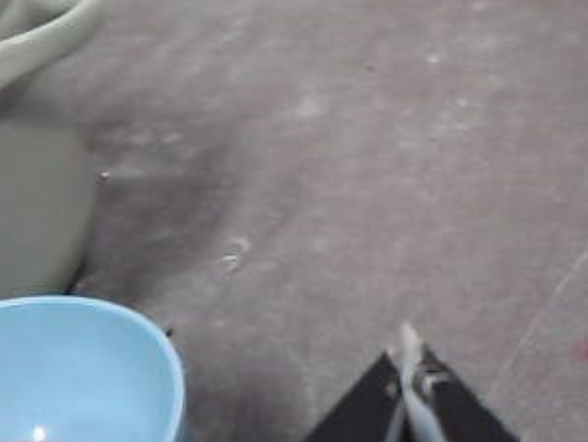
which is nearer, pixel (236, 224) or the bowl at (60, 383) The bowl at (60, 383)
which is nearer, pixel (145, 58) or pixel (444, 70) Pixel (444, 70)
which is nearer, pixel (248, 46) or pixel (416, 171) Pixel (416, 171)
which is nearer, pixel (22, 258) or pixel (149, 199) Pixel (22, 258)
Roughly how far is pixel (248, 46) from pixel (416, 171) in the actual scene? Spell it out. Eight inches
Estimate, in the real 3D scene, the distance from the bowl at (60, 383) to pixel (149, 199). Spell it out. Six inches
